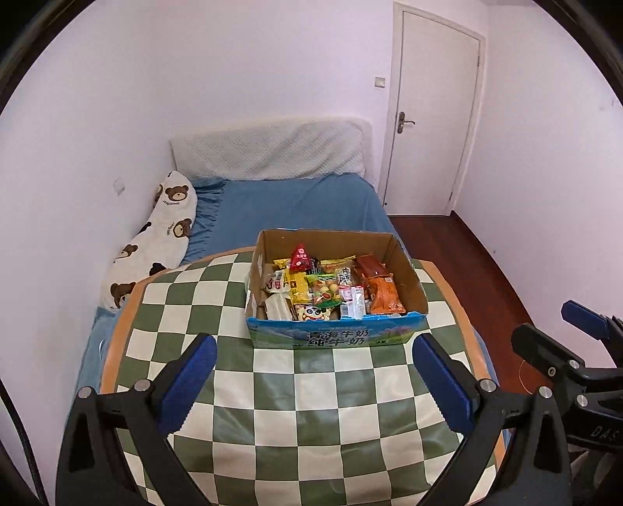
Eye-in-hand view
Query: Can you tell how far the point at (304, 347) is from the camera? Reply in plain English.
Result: The range from the camera to the point at (304, 347) is 0.456 m.
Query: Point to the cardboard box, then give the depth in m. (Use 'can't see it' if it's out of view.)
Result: (335, 337), 0.430 m
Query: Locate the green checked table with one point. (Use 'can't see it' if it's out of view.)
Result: (311, 409)
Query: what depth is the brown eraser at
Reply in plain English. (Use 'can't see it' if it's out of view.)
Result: can't see it
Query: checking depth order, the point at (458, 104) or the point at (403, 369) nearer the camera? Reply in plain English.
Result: Of the point at (458, 104) and the point at (403, 369), the one in front from the camera's view is the point at (403, 369).
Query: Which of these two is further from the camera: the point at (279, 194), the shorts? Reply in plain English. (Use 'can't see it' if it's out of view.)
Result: can't see it
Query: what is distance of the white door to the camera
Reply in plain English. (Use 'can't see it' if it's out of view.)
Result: Seen from the camera, the white door lies at a depth of 1.548 m.
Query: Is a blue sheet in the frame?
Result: Yep.
